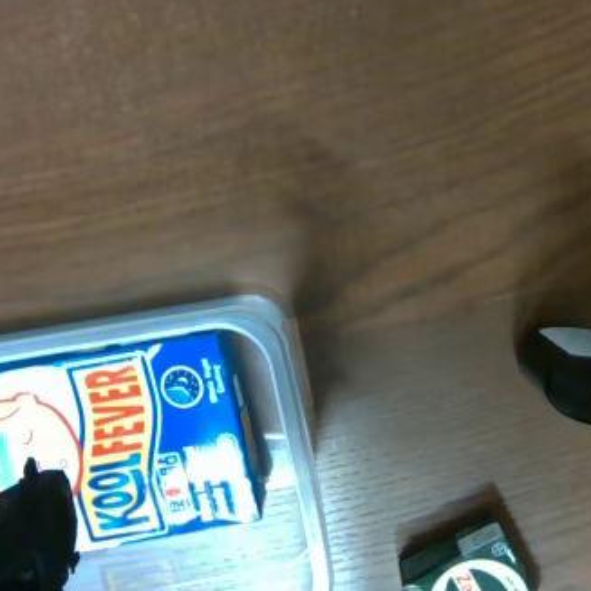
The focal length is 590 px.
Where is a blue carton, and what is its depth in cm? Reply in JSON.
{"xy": [121, 414], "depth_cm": 28.8}
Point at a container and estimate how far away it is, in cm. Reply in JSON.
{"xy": [234, 579], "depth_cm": 34.2}
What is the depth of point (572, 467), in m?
0.333
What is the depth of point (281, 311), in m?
0.312
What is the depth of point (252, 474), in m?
0.296
